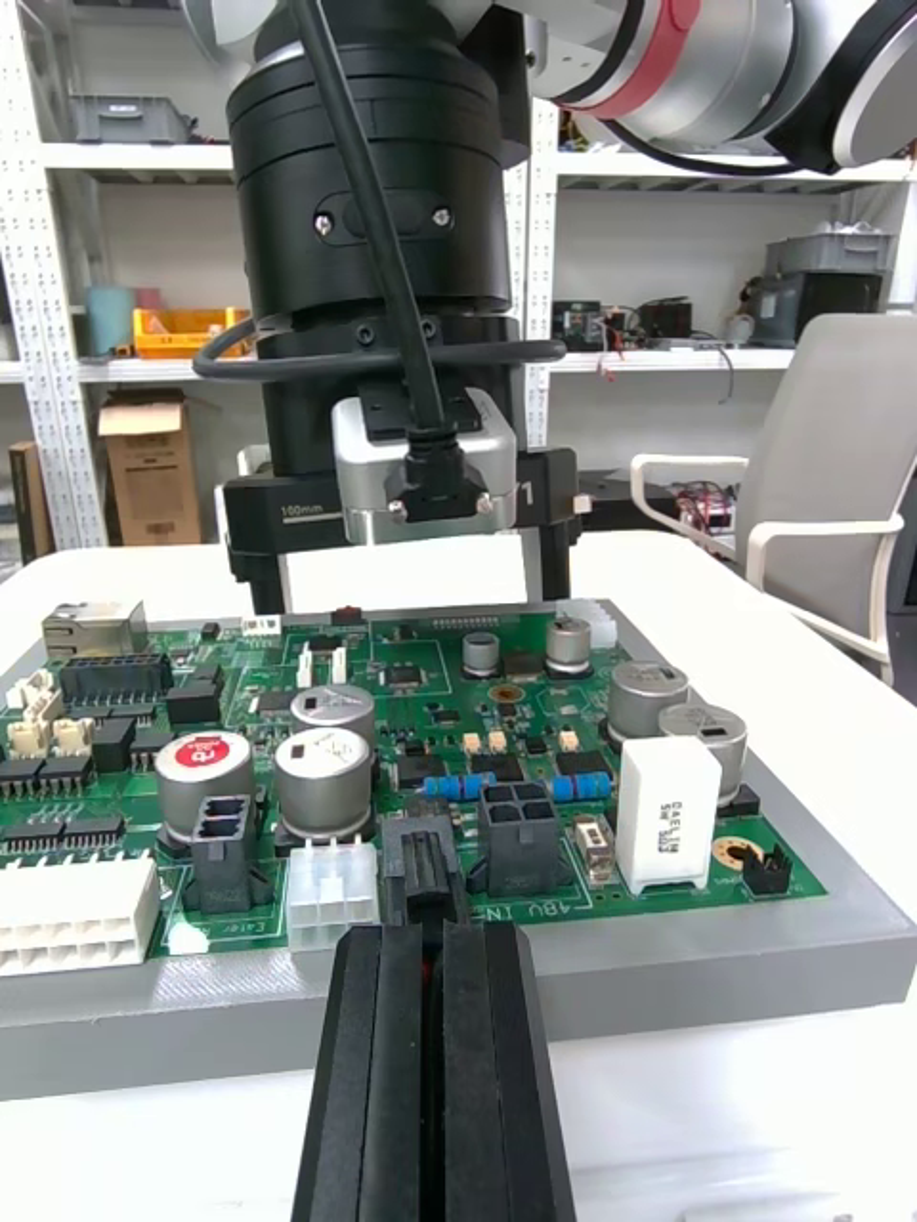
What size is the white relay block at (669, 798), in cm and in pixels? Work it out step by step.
True span ≈ 2.7 cm
Endpoints: (664, 882), (673, 738)
Span in pixels = √((673 − 664)² + (882 − 738)²) = 144 px
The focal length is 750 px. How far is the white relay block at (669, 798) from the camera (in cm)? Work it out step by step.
Distance = focal length × true span / span in pixels = 750 × 2.7 / 144 = 14.1 cm
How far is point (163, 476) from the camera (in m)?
2.393
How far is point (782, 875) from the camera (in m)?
0.137
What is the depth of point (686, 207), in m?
2.703
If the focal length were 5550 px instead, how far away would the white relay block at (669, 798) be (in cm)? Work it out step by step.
Distance = focal length × true span / span in pixels = 5550 × 2.7 / 144 = 104.1 cm
